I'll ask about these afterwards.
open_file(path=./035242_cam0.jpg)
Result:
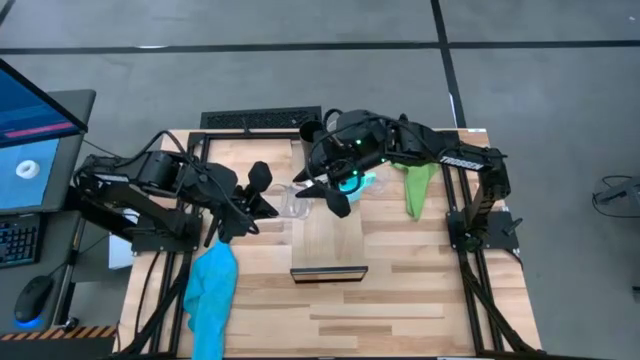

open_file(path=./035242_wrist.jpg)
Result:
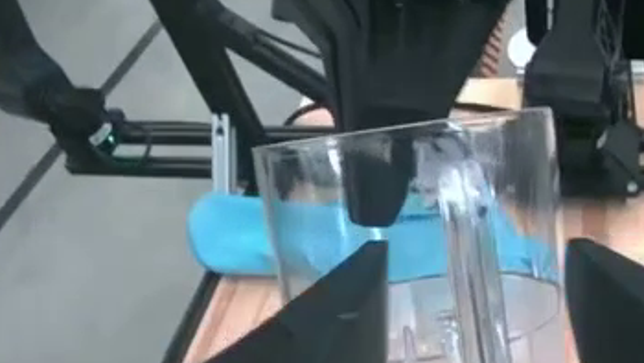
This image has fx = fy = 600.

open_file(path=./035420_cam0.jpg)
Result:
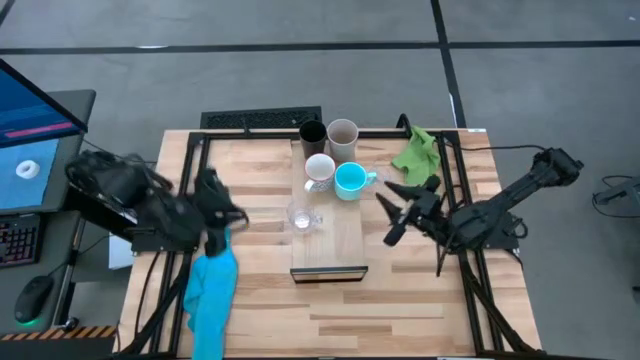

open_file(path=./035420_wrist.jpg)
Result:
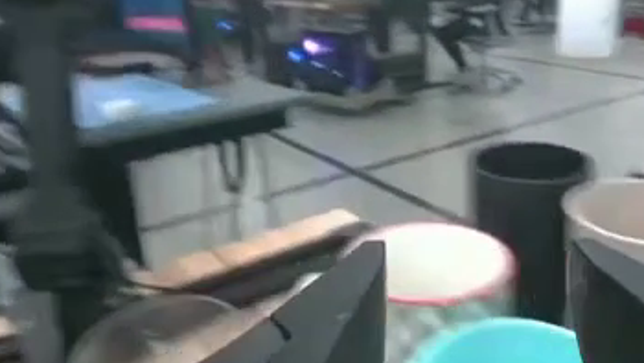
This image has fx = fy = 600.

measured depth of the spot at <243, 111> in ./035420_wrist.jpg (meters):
1.12
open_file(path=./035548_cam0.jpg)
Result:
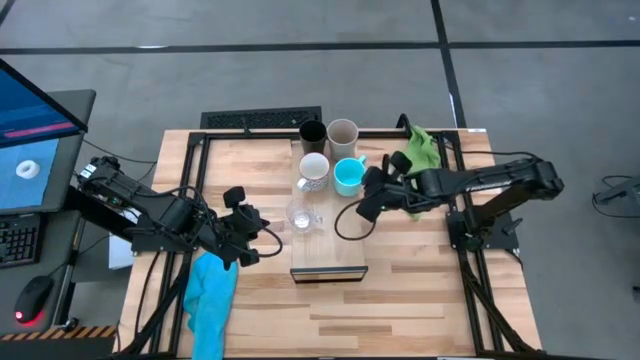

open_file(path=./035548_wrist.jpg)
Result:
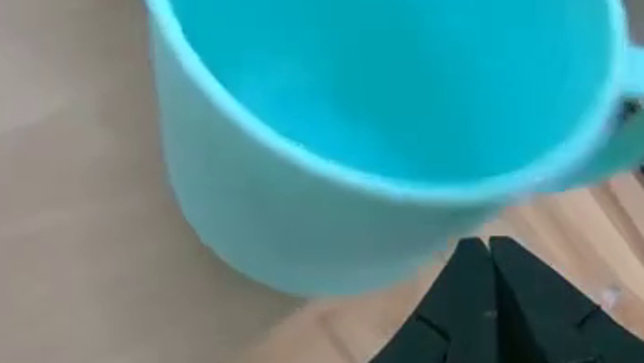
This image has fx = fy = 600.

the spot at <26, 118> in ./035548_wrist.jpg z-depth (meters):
0.17
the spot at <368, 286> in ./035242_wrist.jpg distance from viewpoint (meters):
0.09
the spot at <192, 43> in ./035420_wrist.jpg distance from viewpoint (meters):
0.90
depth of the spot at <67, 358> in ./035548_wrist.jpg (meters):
0.15
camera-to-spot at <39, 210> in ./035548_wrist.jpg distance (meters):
0.17
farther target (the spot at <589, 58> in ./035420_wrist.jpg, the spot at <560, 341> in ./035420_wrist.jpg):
spot at <589, 58> in ./035420_wrist.jpg
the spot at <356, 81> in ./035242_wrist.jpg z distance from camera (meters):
0.17
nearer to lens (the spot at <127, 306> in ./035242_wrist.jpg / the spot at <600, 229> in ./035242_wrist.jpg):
spot at <600, 229> in ./035242_wrist.jpg
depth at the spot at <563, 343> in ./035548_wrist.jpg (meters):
0.06
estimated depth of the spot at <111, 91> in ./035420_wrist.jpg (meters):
1.26
